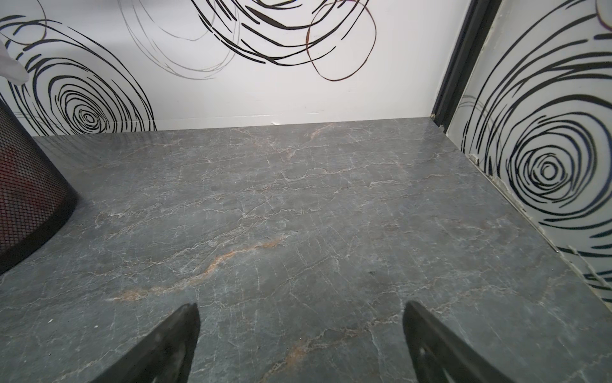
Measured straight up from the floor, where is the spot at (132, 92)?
The spot at (132, 92) is 6 cm above the floor.
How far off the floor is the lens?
The lens's height over the floor is 19 cm.
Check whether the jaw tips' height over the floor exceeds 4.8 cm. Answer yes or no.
yes
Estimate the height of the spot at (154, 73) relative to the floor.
Relative to the floor, the height of the spot at (154, 73) is 9 cm.
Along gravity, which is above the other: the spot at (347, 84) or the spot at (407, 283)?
Of the spot at (347, 84) and the spot at (407, 283), the spot at (347, 84) is higher.
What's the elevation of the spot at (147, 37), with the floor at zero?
The spot at (147, 37) is 15 cm above the floor.
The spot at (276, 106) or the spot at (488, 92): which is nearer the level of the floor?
The one that's lower is the spot at (276, 106).
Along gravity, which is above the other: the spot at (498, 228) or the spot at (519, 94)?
The one that's higher is the spot at (519, 94).
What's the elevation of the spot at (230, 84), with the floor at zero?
Relative to the floor, the height of the spot at (230, 84) is 6 cm.
